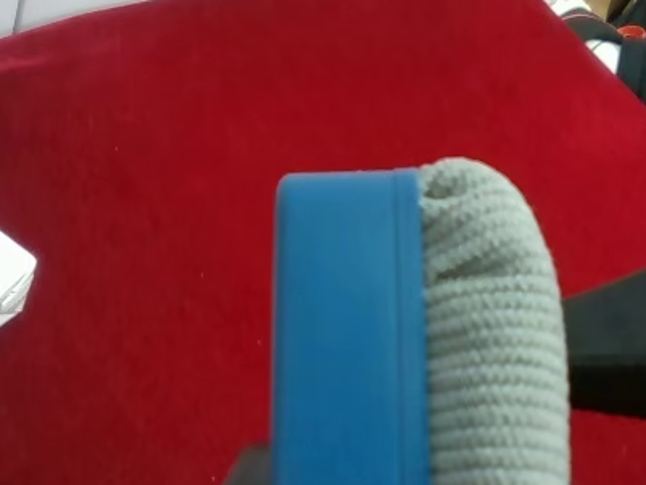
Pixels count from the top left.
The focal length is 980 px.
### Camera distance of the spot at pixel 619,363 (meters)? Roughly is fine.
roughly 0.17 meters

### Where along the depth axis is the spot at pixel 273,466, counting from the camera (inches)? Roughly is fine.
roughly 3 inches

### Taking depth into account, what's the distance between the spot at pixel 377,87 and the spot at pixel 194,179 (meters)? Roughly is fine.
roughly 0.17 meters

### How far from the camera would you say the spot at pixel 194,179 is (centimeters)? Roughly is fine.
roughly 54 centimeters

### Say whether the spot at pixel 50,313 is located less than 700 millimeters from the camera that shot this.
yes

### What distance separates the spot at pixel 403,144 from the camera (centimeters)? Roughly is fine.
roughly 63 centimeters

